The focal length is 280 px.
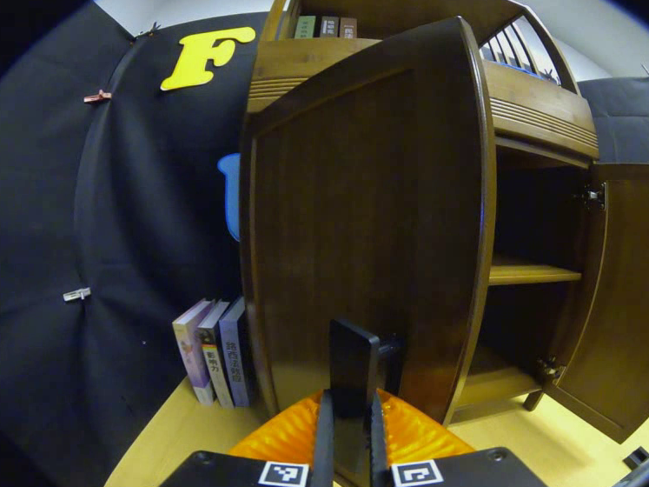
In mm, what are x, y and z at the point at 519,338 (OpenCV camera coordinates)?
(443, 241, 483)

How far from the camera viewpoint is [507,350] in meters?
0.52

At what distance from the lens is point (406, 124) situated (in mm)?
123

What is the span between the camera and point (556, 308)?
377 millimetres

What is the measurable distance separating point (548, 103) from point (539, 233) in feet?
1.00

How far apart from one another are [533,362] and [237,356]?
2.001 feet

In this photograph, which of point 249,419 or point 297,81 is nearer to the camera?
point 297,81

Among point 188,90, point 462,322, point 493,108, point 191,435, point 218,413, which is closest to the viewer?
point 462,322

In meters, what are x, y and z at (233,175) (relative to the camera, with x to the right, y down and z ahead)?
(-0.243, -0.206, 0.691)

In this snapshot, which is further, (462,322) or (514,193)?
(514,193)

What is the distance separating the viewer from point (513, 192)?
539mm

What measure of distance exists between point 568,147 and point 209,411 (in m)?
0.86

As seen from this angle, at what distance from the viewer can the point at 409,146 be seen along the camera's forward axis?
0.12 metres

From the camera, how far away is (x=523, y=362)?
44.7 centimetres

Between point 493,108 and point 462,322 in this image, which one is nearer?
point 462,322

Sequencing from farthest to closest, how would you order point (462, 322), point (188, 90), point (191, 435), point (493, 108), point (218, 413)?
1. point (188, 90)
2. point (218, 413)
3. point (191, 435)
4. point (493, 108)
5. point (462, 322)

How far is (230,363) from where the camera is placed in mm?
474

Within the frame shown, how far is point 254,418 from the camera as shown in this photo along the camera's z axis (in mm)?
455

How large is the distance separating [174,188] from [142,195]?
0.11m

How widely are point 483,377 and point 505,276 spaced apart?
285 mm

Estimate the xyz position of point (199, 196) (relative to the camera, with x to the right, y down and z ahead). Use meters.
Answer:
(-0.344, -0.150, 0.701)

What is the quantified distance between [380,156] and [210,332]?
0.46 metres

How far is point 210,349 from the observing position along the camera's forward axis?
0.46 meters
